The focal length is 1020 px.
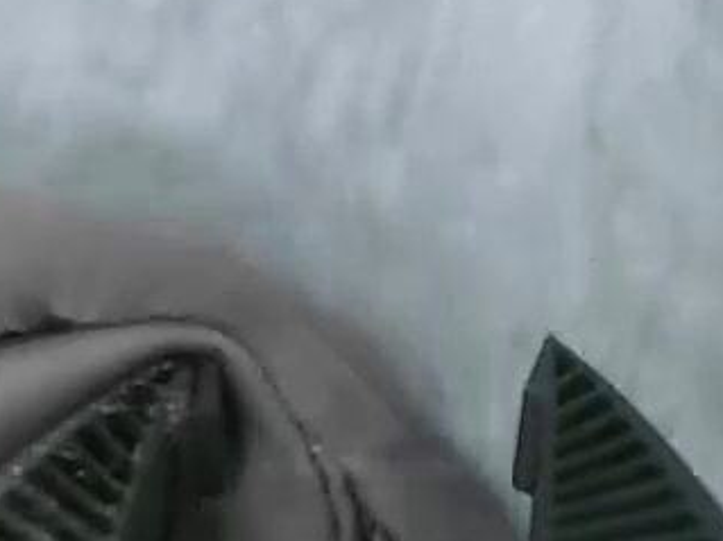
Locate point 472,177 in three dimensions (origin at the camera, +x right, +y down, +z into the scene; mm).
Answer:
(15, -13, 139)

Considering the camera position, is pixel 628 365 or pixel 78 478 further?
pixel 628 365

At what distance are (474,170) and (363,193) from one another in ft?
0.050

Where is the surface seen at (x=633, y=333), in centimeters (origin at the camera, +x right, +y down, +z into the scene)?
(3.8, 0.9, 14.6)

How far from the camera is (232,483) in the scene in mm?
134

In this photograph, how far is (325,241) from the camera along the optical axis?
0.141m

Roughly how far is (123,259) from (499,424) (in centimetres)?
5.7

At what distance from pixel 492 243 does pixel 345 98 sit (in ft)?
0.093

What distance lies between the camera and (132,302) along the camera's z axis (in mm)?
134

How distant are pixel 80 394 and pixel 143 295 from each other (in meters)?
0.015

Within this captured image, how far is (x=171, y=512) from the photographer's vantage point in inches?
4.70

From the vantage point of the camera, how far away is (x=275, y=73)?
13.5cm

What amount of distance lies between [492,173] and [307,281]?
29mm

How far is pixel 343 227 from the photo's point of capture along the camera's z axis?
14.1cm

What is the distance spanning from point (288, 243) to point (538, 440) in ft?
0.146

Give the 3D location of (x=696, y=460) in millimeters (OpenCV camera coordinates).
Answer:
(49, 28, 152)

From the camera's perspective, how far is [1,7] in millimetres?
132

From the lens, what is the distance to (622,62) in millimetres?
136

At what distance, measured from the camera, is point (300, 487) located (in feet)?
0.439
